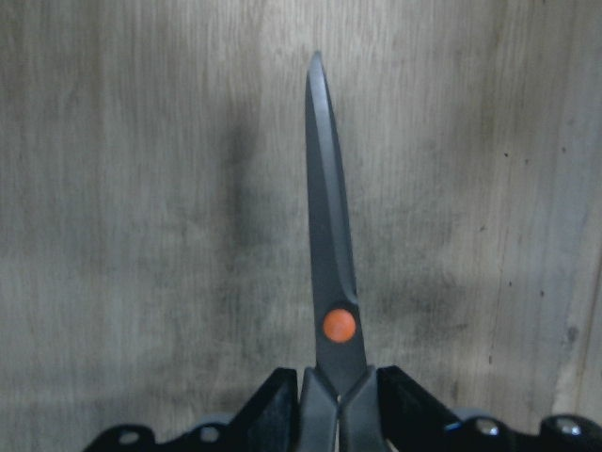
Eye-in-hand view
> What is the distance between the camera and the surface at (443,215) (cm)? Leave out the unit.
17.1
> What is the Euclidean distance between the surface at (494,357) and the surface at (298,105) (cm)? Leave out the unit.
13.4
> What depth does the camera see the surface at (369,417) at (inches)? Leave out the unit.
5.6
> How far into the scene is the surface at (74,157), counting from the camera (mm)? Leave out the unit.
143
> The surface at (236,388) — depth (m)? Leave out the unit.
0.170
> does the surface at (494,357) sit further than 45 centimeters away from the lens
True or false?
false
